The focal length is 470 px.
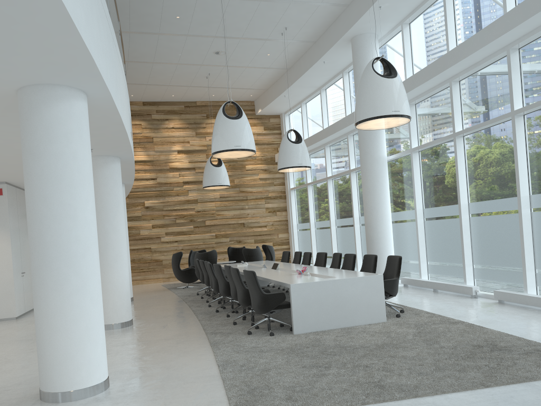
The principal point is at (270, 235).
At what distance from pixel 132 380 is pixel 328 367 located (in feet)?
6.98

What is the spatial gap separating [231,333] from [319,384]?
291 centimetres

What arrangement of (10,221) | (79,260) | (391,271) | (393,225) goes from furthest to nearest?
(393,225) > (10,221) > (391,271) > (79,260)

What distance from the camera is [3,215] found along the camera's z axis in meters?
10.5

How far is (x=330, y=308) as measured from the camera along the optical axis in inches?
272

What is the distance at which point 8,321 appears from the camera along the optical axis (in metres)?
10.4

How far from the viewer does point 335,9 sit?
11.2m

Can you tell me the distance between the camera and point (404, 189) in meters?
11.5

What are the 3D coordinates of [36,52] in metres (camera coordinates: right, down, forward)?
(-1.91, -1.49, 3.82)

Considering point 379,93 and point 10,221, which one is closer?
point 379,93

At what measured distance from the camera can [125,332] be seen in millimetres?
7943

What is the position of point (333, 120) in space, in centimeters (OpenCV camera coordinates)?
(202, -366, 1496)

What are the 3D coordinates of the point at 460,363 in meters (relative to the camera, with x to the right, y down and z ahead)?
(1.94, 1.31, 4.79)

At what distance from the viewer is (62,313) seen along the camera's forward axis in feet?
15.0

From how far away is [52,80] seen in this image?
4.47 meters

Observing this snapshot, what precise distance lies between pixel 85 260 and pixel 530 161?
692 cm

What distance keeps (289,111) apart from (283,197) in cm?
328

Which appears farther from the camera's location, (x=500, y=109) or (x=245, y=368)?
(x=500, y=109)

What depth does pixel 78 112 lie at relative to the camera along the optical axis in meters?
4.75

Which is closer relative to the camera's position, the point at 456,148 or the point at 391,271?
the point at 391,271

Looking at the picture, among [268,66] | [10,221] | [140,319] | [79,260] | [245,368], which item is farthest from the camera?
[268,66]

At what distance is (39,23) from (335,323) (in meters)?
5.26

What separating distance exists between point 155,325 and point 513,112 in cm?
710
